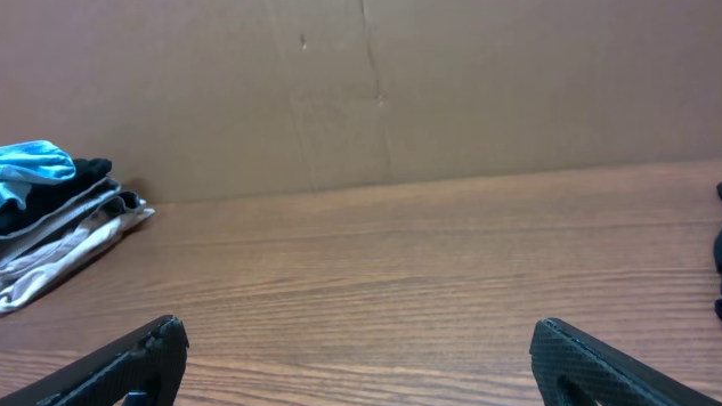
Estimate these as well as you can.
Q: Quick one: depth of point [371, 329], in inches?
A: 13.8
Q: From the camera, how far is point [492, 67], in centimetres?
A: 54.5
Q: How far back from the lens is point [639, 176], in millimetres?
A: 523
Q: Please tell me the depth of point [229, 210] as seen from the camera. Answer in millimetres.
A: 675
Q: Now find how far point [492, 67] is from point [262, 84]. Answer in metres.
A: 0.364
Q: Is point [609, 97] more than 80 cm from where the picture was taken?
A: Nope.
